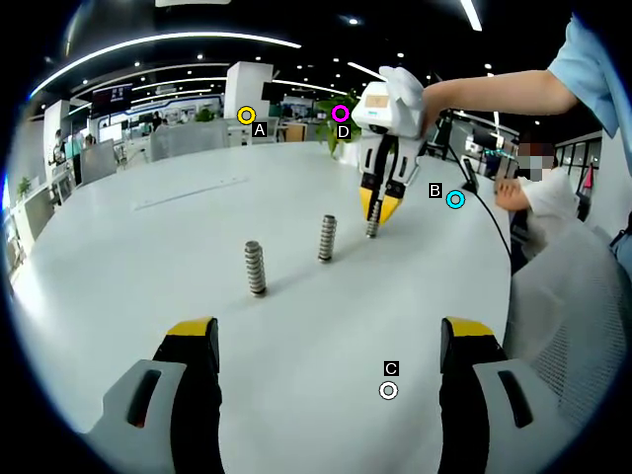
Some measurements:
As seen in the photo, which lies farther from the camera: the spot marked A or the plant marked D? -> The spot marked A
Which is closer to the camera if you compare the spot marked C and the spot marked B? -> The spot marked C
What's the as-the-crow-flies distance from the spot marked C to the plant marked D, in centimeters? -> Roughly 73 cm
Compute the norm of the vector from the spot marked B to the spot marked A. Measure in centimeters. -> Roughly 533 cm
